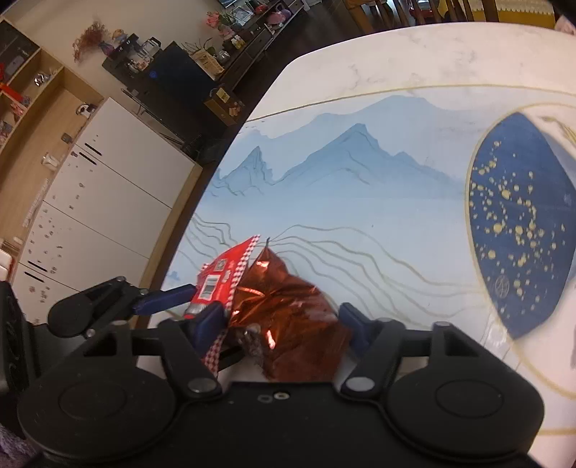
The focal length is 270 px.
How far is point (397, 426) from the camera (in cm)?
4.2
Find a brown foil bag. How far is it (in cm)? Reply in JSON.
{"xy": [288, 313], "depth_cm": 13.2}
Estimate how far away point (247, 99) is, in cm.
212.4
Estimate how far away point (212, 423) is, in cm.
4.5
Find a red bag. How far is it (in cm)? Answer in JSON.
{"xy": [223, 277], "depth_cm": 16.4}
